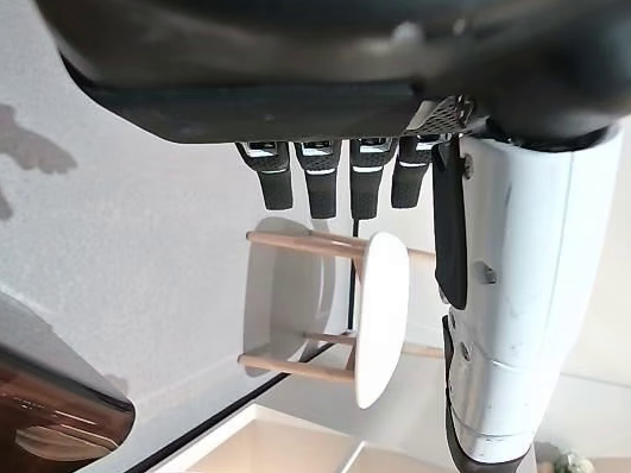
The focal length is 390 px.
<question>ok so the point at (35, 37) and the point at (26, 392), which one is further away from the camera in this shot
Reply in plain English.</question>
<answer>Measured from the camera, the farther of the point at (35, 37) and the point at (26, 392) is the point at (35, 37).</answer>
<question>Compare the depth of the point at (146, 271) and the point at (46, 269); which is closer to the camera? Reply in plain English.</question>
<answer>Of the point at (146, 271) and the point at (46, 269), the one in front from the camera's view is the point at (46, 269).</answer>
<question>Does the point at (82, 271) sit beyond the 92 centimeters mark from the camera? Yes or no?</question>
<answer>no</answer>
